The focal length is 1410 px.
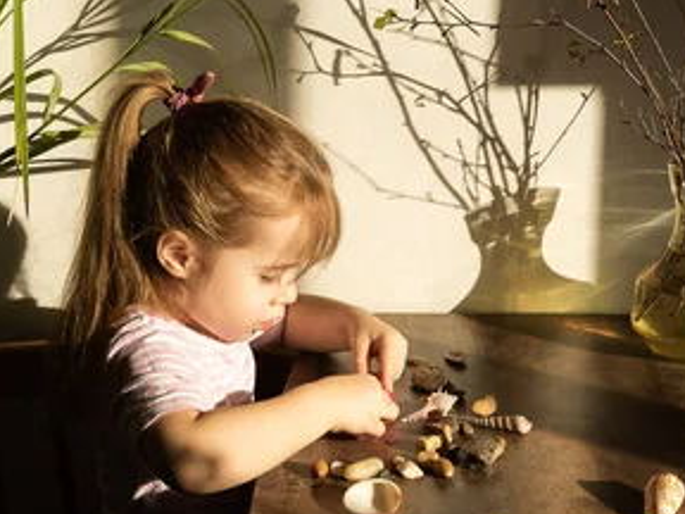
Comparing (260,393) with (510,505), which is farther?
(260,393)

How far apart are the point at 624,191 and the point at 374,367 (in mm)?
469

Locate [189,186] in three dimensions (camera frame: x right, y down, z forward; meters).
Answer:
(-0.17, -0.08, 1.54)

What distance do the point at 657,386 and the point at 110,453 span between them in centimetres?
65

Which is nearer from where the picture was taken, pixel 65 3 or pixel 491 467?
pixel 491 467

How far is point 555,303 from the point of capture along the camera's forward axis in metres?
1.96

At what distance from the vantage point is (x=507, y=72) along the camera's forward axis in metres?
1.87

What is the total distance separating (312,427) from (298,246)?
0.74 feet

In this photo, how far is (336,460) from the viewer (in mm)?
1482

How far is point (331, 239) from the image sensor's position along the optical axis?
1614 millimetres

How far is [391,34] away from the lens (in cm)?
186

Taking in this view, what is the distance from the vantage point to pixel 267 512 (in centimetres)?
137

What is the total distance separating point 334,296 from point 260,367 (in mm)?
175

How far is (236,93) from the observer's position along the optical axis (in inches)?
72.8

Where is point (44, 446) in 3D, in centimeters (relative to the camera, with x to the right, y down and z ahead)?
(-44, 28, 208)

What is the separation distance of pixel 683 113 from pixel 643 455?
55 centimetres

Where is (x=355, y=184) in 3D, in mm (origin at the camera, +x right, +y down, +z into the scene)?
(18, -99, 1926)

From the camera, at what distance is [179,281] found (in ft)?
5.25

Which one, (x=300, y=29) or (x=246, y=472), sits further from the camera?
(x=300, y=29)

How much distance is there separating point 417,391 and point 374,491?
10.9 inches

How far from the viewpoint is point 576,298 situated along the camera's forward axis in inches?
77.3
